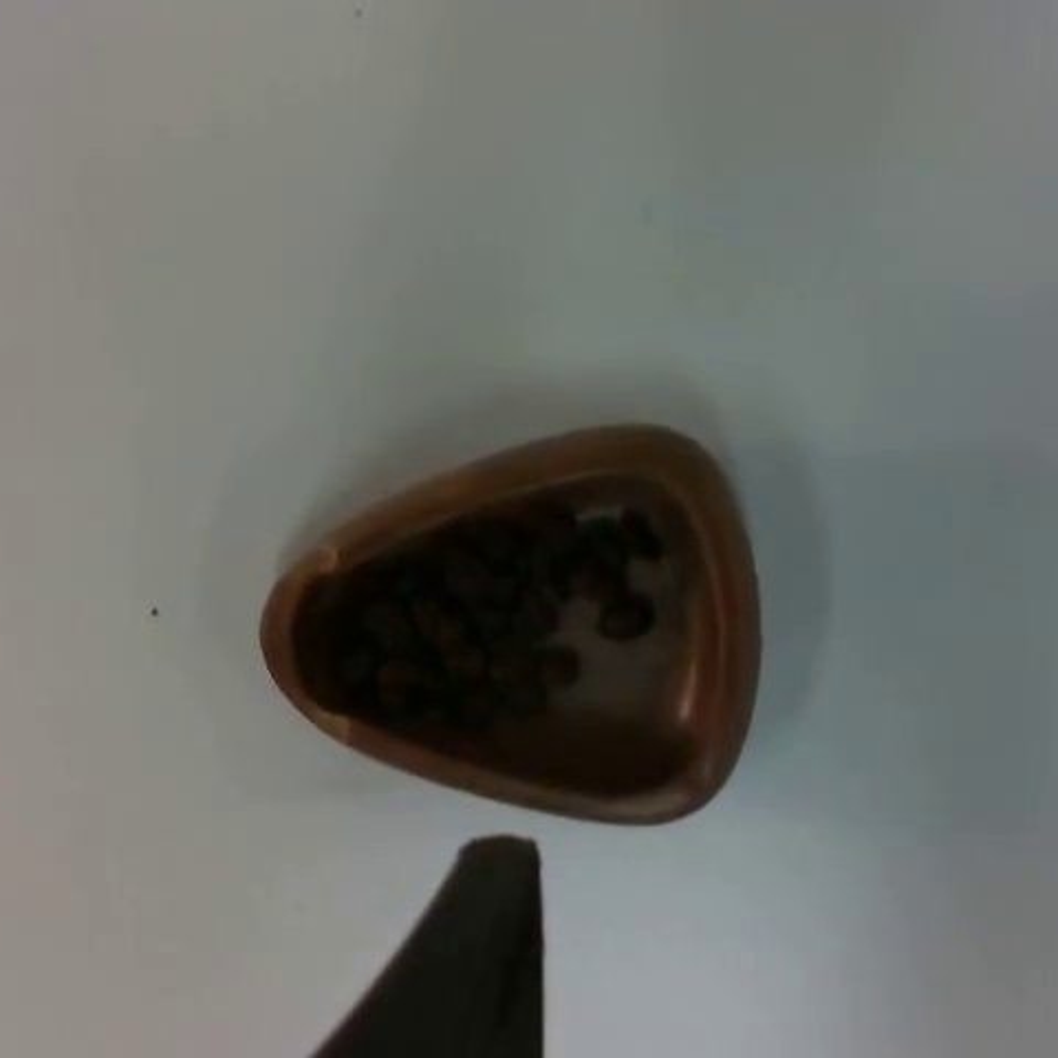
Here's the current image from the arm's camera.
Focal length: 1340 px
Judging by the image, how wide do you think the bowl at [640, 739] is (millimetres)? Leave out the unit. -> 67
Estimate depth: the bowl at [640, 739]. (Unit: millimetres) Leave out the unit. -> 271
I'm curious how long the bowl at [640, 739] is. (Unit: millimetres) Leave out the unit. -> 97
